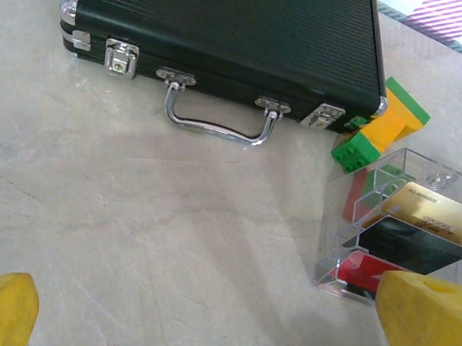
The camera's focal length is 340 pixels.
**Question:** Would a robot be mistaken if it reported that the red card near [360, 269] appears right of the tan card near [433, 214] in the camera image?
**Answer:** yes

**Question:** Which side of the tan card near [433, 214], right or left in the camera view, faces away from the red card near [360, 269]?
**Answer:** right

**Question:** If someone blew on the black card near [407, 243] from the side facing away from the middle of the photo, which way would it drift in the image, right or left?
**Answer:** left

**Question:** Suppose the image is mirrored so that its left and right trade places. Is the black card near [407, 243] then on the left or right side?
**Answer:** left

